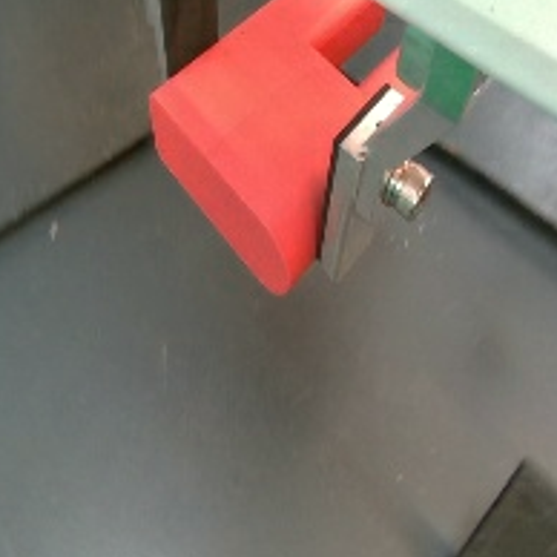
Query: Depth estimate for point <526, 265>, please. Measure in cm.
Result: About 23.3 cm from the camera.
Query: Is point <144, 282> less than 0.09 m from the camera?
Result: no
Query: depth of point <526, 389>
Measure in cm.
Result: The camera is 20.0 cm from point <526, 389>.
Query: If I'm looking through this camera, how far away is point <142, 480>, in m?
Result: Approximately 0.164 m.
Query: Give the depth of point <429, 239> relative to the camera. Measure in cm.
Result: The camera is 23.6 cm from point <429, 239>.
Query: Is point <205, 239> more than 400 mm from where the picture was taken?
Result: no
